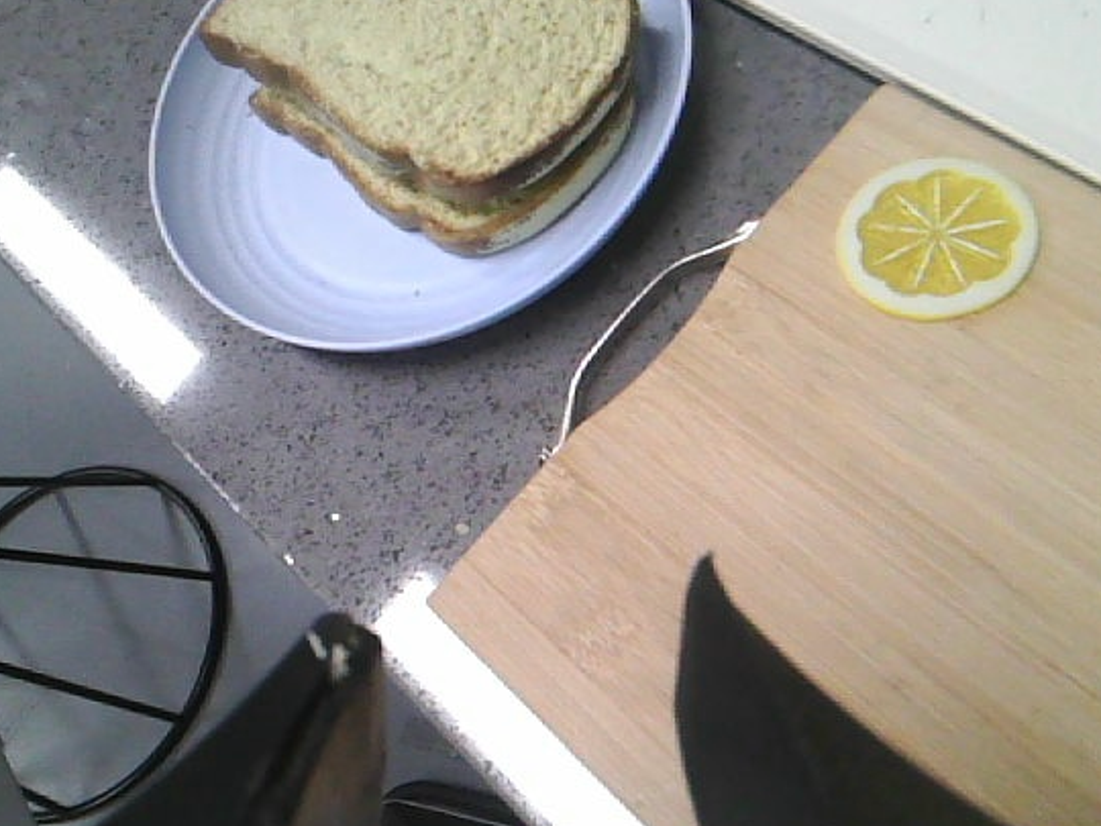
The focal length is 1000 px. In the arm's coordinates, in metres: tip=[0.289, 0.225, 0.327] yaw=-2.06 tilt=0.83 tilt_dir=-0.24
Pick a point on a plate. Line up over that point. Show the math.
Plate: at (268, 225)
Where the gripper would land: (708, 793)
Offset right in the image ≈ -0.160 m
Offset up in the image ≈ 0.229 m
Image right, in the arm's axes = (cos(yaw), sin(yaw)) = (cos(-2.06), sin(-2.06)) = (-0.470, -0.883)
Image up, in the arm's axes = (-sin(yaw), cos(yaw)) = (0.883, -0.470)
Move = offset right * image right + offset up * image up = -0.160 * (-0.470, -0.883) + 0.229 * (0.883, -0.470) = (0.277, 0.034) m
New position = tip + move = (0.289, 0.225) + (0.277, 0.034) = (0.566, 0.259) m
Distance to move = sqrt(0.277^2 + 0.034^2) = 0.279 m
Already lined up (within 0.02 m)? 0.279 >= 0.02, so no
